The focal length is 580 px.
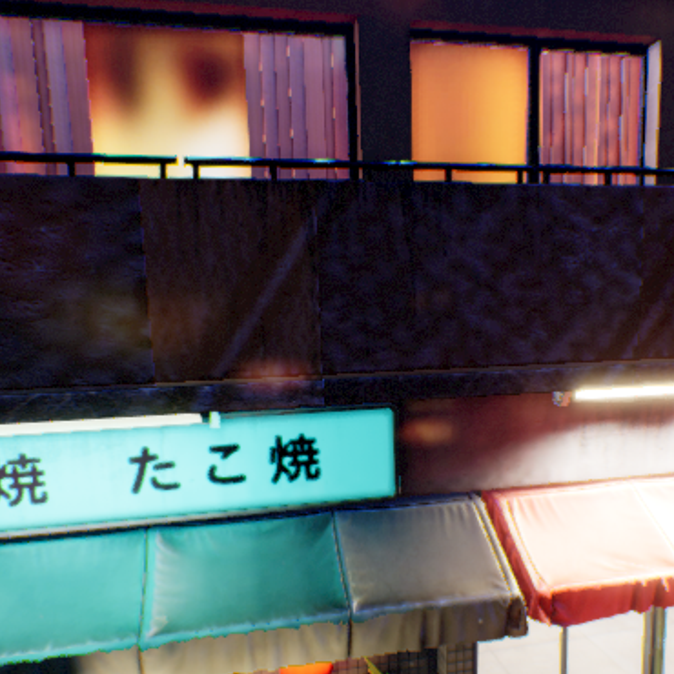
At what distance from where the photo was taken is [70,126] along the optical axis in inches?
184

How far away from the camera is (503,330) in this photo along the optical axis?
3.46m

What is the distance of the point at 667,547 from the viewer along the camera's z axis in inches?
168

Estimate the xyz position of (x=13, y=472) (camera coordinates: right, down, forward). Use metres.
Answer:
(-2.20, 0.95, 3.99)

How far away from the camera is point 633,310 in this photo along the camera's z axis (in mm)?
3598

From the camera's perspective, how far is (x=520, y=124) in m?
5.35

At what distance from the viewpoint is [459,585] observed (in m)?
3.95

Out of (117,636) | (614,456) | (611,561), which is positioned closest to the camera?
(117,636)

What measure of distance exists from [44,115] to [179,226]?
2238 millimetres

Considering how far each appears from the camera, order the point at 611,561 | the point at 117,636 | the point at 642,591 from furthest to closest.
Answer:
the point at 611,561
the point at 642,591
the point at 117,636

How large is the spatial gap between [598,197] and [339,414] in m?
2.23

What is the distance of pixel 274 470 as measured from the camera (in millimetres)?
4265

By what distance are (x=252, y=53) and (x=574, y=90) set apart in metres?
2.77

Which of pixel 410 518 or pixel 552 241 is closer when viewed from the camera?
pixel 552 241

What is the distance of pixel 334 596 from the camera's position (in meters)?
3.80

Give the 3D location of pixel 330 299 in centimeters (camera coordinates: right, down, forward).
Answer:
(-3, -19, 330)

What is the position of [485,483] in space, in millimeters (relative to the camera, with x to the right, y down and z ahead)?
(1222, 1219, 4621)

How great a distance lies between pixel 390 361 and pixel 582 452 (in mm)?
2398

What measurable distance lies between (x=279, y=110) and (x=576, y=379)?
3.11 metres

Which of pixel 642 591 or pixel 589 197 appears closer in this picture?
pixel 589 197

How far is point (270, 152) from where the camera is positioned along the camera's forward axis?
488cm

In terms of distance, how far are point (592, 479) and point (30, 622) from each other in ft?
14.5

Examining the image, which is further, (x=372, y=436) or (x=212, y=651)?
(x=372, y=436)
